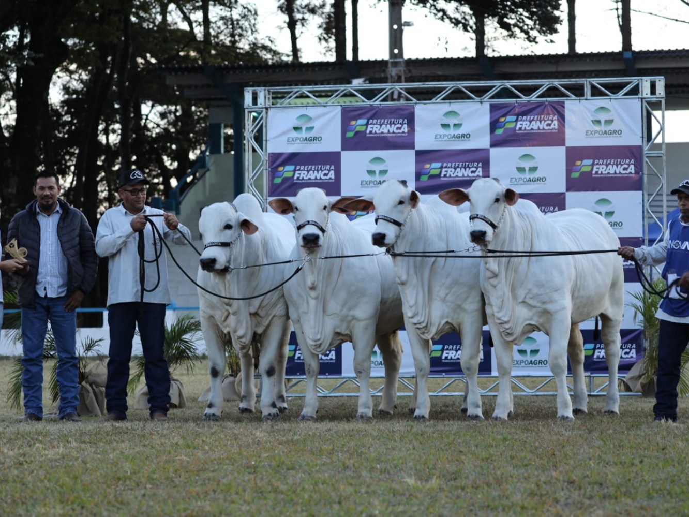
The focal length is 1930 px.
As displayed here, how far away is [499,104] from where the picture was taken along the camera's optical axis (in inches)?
929

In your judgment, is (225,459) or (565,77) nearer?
(225,459)

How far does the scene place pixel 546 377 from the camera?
29.6 metres

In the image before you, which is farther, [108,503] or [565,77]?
[565,77]

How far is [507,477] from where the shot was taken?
37.2 ft

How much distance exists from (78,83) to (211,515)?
1987 inches

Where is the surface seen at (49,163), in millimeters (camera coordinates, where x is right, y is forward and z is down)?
(-6522, 42530, -2103)

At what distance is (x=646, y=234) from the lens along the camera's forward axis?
22.4m

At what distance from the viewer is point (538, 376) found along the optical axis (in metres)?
24.9

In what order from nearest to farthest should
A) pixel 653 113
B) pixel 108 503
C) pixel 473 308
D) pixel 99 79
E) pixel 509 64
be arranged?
pixel 108 503, pixel 473 308, pixel 653 113, pixel 509 64, pixel 99 79

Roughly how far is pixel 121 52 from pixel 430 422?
123ft

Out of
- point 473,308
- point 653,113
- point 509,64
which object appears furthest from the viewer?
point 509,64

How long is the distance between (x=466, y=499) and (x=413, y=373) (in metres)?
13.1

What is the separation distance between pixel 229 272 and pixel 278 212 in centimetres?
107

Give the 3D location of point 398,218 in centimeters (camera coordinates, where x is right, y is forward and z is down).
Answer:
(48, 1715, -36)

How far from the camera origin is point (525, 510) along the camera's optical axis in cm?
996

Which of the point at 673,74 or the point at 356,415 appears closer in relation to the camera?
the point at 356,415

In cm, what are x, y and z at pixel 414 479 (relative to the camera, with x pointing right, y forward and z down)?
(41, 1121, 129)

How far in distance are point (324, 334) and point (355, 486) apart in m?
6.48

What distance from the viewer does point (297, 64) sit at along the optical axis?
1673 inches

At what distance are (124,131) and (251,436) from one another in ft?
127

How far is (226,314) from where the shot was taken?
17707 mm

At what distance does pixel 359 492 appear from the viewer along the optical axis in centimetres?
1070
